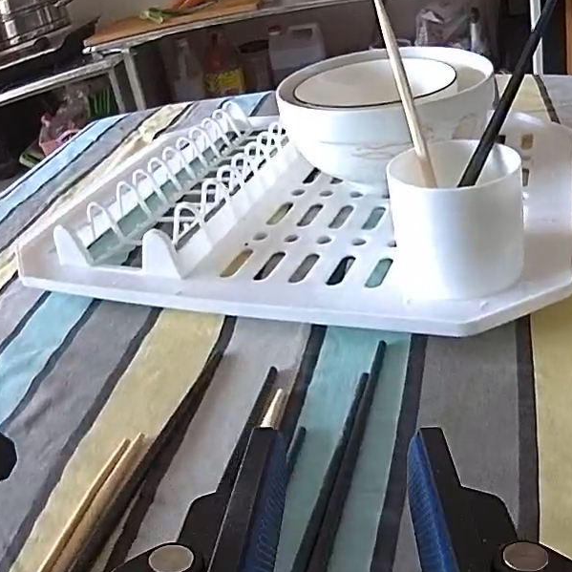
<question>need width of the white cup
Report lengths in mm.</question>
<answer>63</answer>
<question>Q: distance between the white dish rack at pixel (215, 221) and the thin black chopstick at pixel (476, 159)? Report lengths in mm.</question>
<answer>174</answer>
